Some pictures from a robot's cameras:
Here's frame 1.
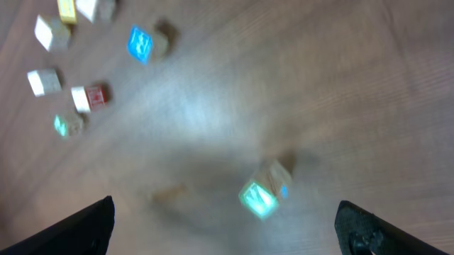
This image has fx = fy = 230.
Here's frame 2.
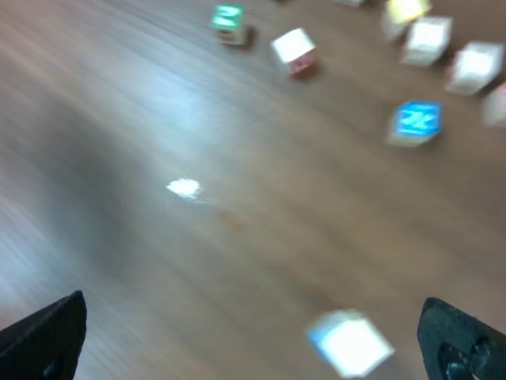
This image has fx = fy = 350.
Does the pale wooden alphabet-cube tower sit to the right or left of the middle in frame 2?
right
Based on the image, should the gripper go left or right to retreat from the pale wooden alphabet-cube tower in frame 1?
right
